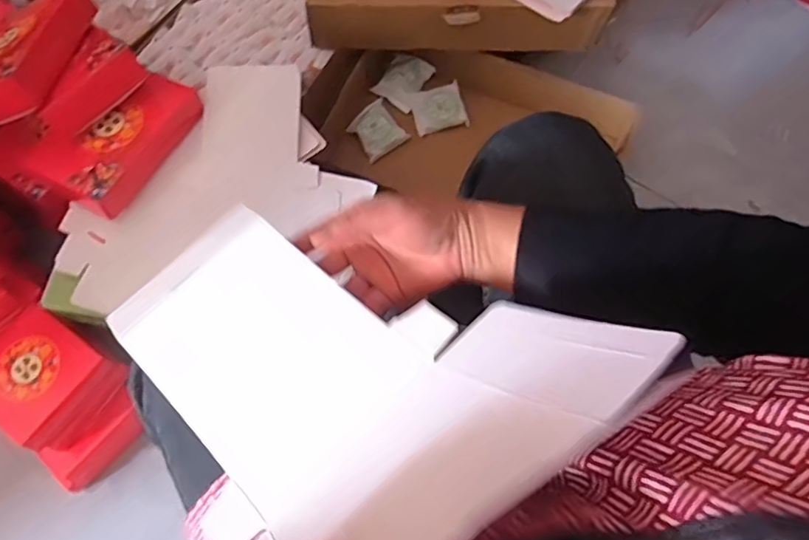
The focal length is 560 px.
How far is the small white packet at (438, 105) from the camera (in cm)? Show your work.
Endpoints: (413, 118), (463, 102)
Physical size ~ 9.3 cm
Apparent size = sqrt((463 - 413)**2 + (118 - 102)**2) = 52 px
Depth = focal length * physical size / apparent size = 560 * 9.3 / 52 = 100.2 cm
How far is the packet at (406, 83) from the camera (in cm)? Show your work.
Endpoints: (423, 59), (393, 106)
Physical size ~ 9.9 cm
Apparent size = sqrt((423 - 393)**2 + (106 - 59)**2) = 56 px
Depth = focal length * physical size / apparent size = 560 * 9.9 / 56 = 99.0 cm
